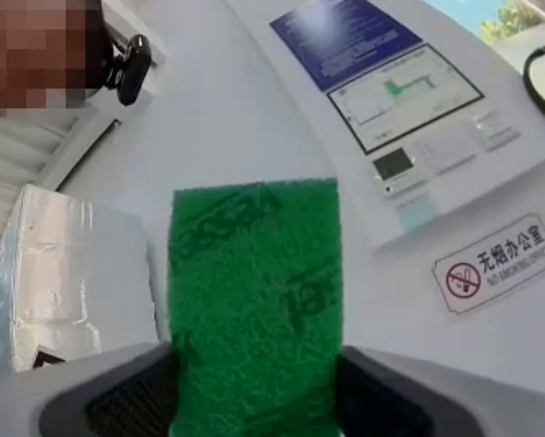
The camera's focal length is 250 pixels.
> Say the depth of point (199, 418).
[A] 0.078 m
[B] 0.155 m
A
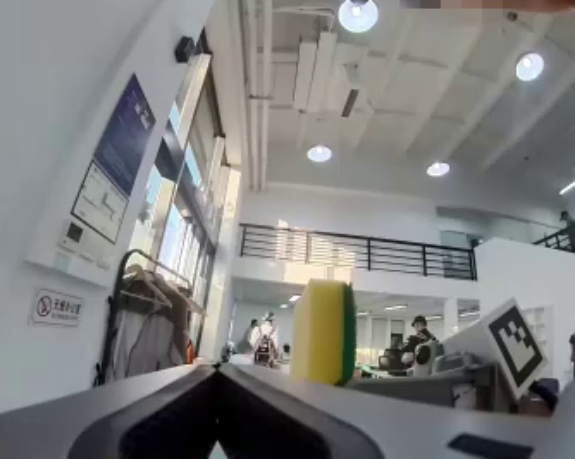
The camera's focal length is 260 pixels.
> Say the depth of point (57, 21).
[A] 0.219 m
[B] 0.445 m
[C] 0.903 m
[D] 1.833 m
B
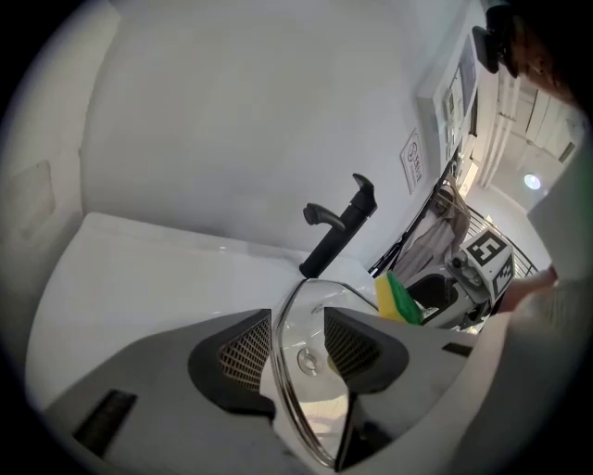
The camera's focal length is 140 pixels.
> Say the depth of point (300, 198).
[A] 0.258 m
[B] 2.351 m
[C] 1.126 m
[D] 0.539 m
A
